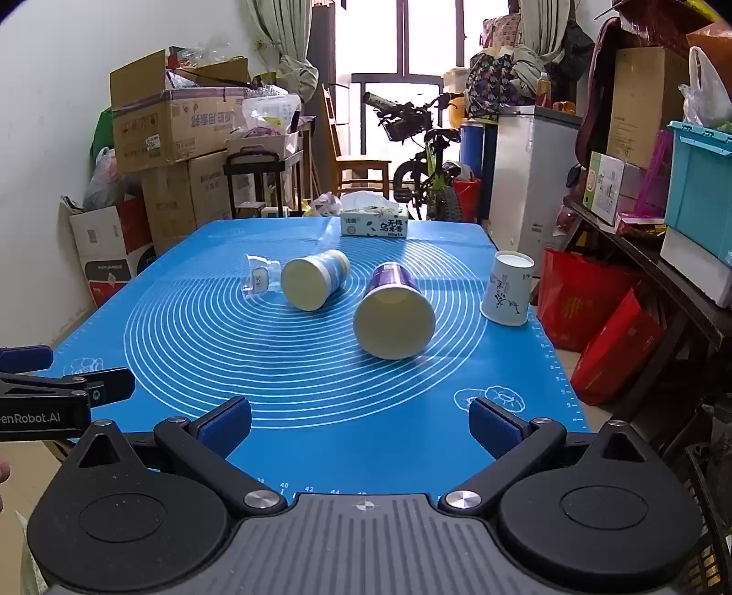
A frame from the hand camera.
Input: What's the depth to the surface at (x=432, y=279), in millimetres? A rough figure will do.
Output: The surface at (x=432, y=279) sits about 504 mm away.
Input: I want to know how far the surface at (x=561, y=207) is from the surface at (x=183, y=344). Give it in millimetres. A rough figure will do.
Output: About 1514 mm, straight-line.
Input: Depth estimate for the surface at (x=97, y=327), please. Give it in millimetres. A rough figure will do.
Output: Approximately 404 mm.
